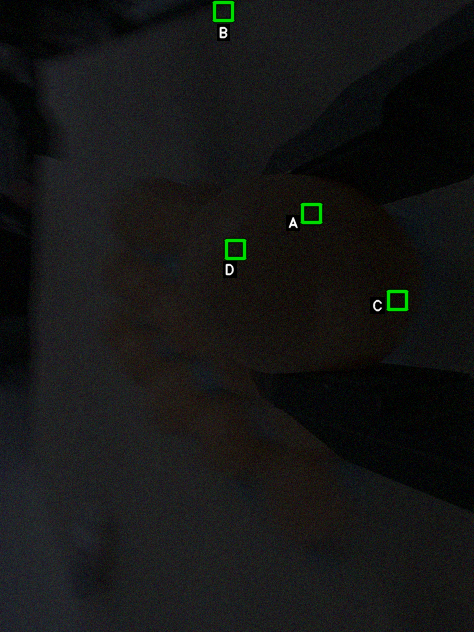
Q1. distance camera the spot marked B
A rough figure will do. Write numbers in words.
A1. ten inches

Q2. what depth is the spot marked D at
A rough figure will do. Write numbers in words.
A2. three inches

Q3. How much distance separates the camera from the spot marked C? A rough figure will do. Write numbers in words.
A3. three inches

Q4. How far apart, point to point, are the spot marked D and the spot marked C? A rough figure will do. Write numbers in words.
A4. one inch

